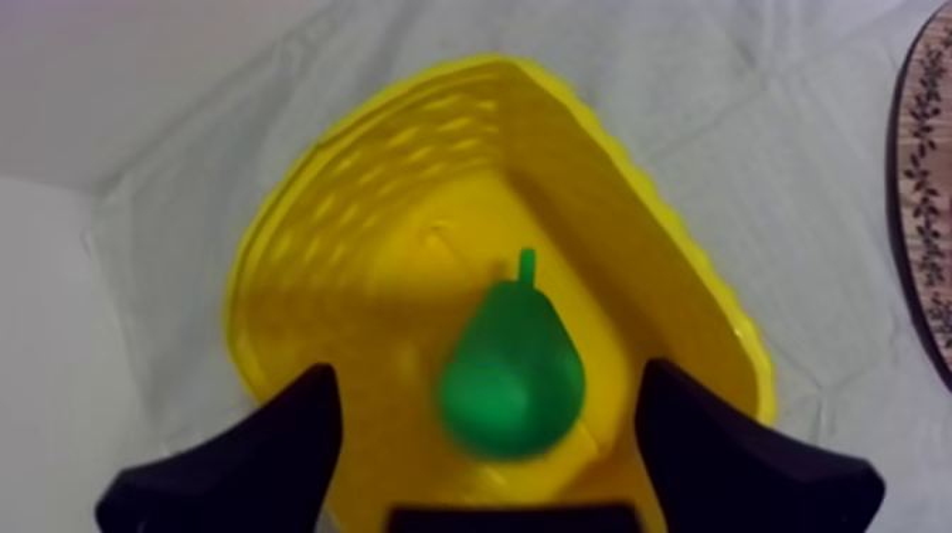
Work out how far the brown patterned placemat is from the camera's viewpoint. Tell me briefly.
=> 25.3 cm or so.
